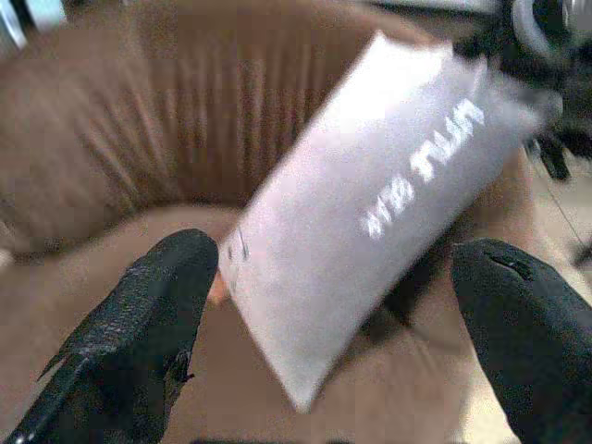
Q: How much farther than the surface at (264, 306) is the surface at (140, 168) from the camera?
Options: 13.8 centimetres | 49.2 centimetres | 26.0 centimetres
A: 13.8 centimetres
Q: Tell me the distance from the camera to the surface at (511, 359).
Options: 7.6 centimetres | 12.8 centimetres
A: 7.6 centimetres
Q: How far do you reckon the surface at (329, 244) is from the surface at (17, 122)?
Options: 25.8 centimetres | 47.6 centimetres
A: 47.6 centimetres
Q: Estimate the distance from the camera to the surface at (329, 244).
Options: 140.3 centimetres | 46.4 centimetres | 26.7 centimetres | 80.7 centimetres
A: 46.4 centimetres
Q: How far apart are the surface at (511, 359) and the surface at (264, 306) in real space, point to point?
Options: 45.3 centimetres | 11.1 centimetres | 22.4 centimetres | 91.6 centimetres
A: 45.3 centimetres
Q: Estimate how far from the lens the surface at (17, 122) is.
Options: 53.1 centimetres | 109.8 centimetres
A: 53.1 centimetres
Q: What's the as-the-crow-flies distance from the surface at (154, 175) to the surface at (376, 236)?
Options: 20.4 centimetres | 42.6 centimetres
A: 42.6 centimetres
Q: How far does the surface at (376, 236) lie from the point of view of this shot?
Options: 44.1 centimetres | 64.5 centimetres | 94.4 centimetres
A: 44.1 centimetres
